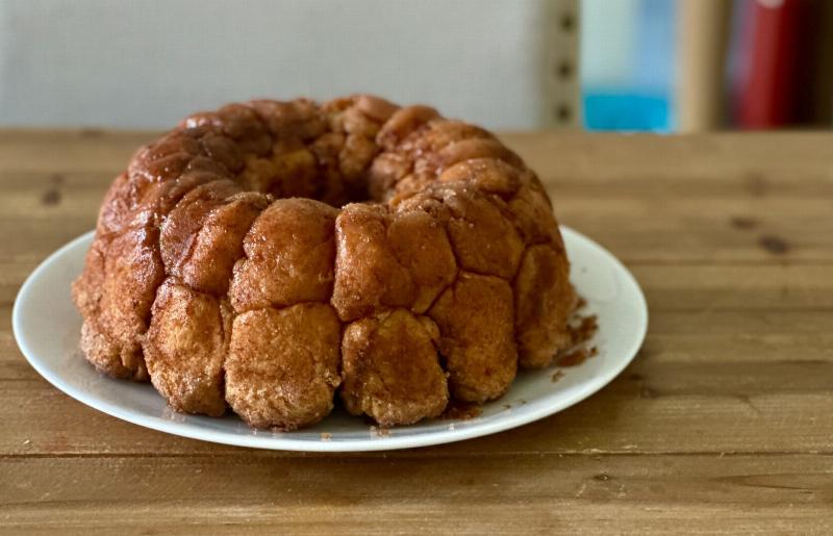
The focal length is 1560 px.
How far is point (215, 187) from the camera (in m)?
0.771
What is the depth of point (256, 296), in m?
0.726
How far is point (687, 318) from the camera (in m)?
0.899
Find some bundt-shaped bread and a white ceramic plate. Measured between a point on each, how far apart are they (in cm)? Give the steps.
Bundt-shaped bread: at (323, 266), depth ≈ 72.9 cm
White ceramic plate: at (335, 431), depth ≈ 73.7 cm
Gap in the image plane ≈ 7.8 cm
Depth gap = 73.7 - 72.9 = 0.8 cm
Distance = √(gap in the image plane² + depth gap²) = √(7.8² + 0.8²) = 7.8 cm
